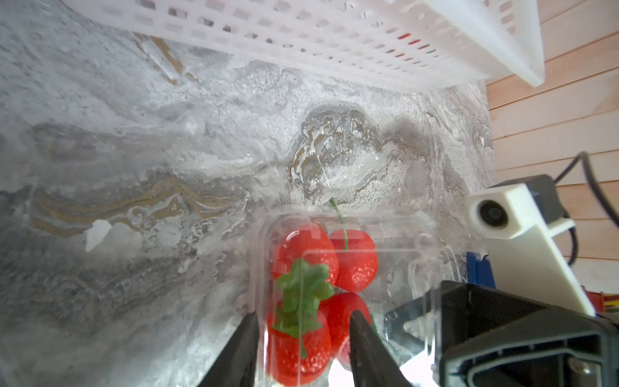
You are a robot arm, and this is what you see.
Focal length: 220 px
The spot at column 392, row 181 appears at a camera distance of 0.225 m.
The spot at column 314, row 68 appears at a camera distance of 0.151 m.
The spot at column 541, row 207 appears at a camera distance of 0.141 m.
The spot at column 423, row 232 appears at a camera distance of 0.252 m.
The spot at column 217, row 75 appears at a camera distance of 0.128 m.
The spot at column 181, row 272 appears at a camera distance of 0.110 m.
